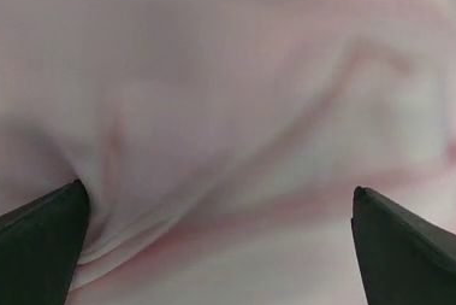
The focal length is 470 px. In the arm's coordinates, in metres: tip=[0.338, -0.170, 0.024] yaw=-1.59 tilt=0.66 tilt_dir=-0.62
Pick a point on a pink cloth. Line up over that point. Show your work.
Pink cloth: pixel (229, 36)
Going straight down, the gripper lands at: (202, 180)
Offset right in the picture ≈ 0.011 m
Offset up in the picture ≈ 0.047 m
Picture right, in the arm's axes = (cos(yaw), sin(yaw)) = (cos(-1.59), sin(-1.59)) = (-0.019, -1.000)
Picture up, in the arm's axes = (-sin(yaw), cos(yaw)) = (1.000, -0.019)
Move = offset right · picture right + offset up · picture up = 0.011 · (-0.019, -1.000) + 0.047 · (1.000, -0.019) = (0.047, -0.012) m
New position = tip + move = (0.338, -0.170) + (0.047, -0.012) = (0.385, -0.182) m
Distance to move = √(0.047² + (-0.012)²) = 0.049 m
Already lined up (within 0.02 m)? 0.049 ≥ 0.02, so no
